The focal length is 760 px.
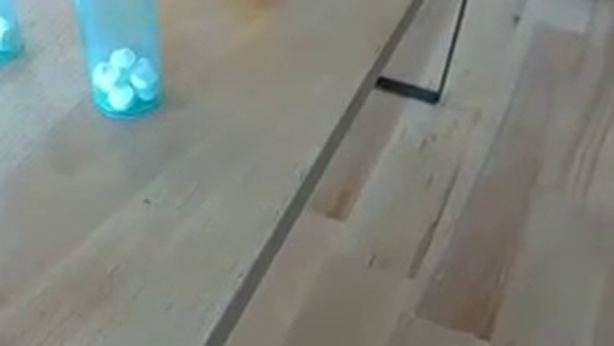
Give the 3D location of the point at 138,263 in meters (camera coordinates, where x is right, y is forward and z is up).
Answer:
(-0.045, 0.196, -0.024)

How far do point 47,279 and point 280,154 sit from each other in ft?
0.262

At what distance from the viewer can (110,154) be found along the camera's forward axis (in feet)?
0.746

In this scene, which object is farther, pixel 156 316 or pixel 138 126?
pixel 138 126

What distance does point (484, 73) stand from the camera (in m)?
0.528

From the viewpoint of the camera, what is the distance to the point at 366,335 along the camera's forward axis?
0.364m

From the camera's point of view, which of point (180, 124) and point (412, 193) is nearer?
point (180, 124)

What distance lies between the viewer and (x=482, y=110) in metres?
0.498

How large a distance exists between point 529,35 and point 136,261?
1.427 ft

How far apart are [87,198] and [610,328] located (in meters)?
0.277

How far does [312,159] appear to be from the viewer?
232 mm

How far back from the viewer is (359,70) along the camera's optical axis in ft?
0.873

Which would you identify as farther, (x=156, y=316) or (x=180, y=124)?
(x=180, y=124)

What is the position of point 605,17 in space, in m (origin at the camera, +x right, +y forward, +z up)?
(0.216, 0.587, 0.111)

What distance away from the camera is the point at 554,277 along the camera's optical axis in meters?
0.399

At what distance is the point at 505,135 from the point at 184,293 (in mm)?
333

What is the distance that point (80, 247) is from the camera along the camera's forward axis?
199 mm

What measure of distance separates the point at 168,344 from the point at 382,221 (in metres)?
0.254

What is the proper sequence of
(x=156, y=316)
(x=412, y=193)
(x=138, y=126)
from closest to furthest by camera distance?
(x=156, y=316)
(x=138, y=126)
(x=412, y=193)

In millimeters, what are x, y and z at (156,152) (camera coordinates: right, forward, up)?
(-46, 230, 6)

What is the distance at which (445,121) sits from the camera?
488mm

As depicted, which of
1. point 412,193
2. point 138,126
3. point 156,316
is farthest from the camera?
point 412,193

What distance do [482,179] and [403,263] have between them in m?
0.084
